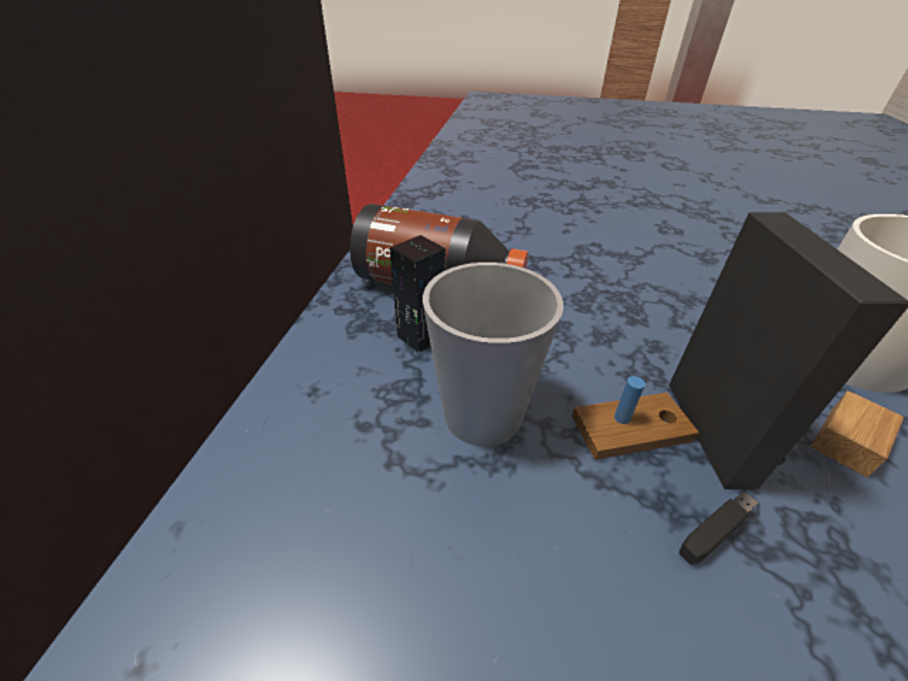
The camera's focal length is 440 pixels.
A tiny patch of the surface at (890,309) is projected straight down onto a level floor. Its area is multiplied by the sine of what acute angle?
approx. 3°
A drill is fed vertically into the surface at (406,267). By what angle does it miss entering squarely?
approx. 89°
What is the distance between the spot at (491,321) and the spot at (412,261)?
approx. 2.5 inches
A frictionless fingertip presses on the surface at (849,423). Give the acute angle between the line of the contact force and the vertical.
approx. 0°
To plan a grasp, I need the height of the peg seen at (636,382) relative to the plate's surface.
approx. 1.2 inches
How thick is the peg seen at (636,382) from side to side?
approx. 0.4 inches
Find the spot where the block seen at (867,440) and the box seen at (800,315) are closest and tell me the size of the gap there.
approx. 1.9 inches
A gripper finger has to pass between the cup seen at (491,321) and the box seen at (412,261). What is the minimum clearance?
approx. 1.5 inches
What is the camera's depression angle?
approx. 40°
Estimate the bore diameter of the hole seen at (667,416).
approx. 0.4 inches
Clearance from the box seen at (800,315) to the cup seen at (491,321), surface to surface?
approx. 3.8 inches
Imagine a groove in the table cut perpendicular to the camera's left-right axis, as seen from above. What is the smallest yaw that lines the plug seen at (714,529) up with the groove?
approx. 56°
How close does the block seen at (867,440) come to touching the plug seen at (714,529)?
approx. 2.8 inches
